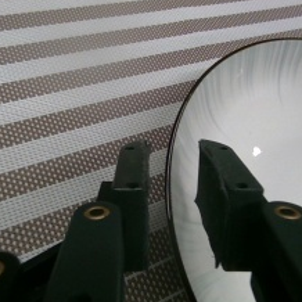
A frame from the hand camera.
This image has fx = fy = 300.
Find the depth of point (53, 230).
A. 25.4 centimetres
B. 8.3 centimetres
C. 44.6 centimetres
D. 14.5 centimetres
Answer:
D.
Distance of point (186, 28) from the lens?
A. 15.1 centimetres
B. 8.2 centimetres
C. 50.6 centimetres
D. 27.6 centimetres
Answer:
D.
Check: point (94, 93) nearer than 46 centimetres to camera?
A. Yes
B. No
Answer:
A.
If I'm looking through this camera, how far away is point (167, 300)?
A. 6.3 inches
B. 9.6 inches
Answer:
A.
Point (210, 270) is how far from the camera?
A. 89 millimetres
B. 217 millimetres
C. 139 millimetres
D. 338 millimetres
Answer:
C.
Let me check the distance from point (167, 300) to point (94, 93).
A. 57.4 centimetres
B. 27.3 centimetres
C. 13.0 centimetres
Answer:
C.
